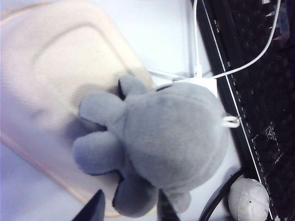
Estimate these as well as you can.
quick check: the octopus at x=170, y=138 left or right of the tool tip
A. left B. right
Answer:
B. right
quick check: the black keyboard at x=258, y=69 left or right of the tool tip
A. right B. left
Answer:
A. right
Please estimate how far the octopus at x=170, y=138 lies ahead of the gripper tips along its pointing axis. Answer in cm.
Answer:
0.9 cm
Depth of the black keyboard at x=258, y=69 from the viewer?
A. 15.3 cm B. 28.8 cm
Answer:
B. 28.8 cm
